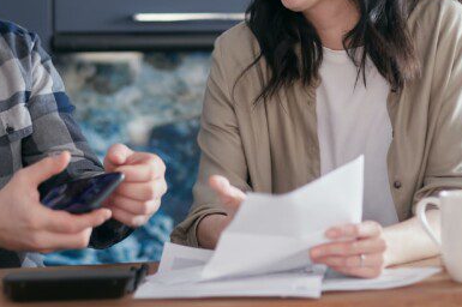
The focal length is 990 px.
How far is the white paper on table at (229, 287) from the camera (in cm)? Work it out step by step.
Endpoints: (141, 283), (322, 281)
True size ≈ 20.2 cm
Apparent size = √((322 - 141)² + (283 - 281)²) = 181 px
Distance = focal length · true size / apparent size = 990 · 20.2 / 181 = 110.5 cm
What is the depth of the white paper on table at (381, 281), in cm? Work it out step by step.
Endpoints: (321, 288), (440, 272)
True size ≈ 14.1 cm
Apparent size = √((440 - 321)² + (288 - 272)²) = 120 px
Distance = focal length · true size / apparent size = 990 · 14.1 / 120 = 116.3 cm
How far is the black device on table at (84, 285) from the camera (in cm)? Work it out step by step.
Endpoints: (2, 284), (142, 280)
True size ≈ 15.4 cm
Apparent size = √((142 - 2)² + (284 - 280)²) = 140 px
Distance = focal length · true size / apparent size = 990 · 15.4 / 140 = 108.9 cm
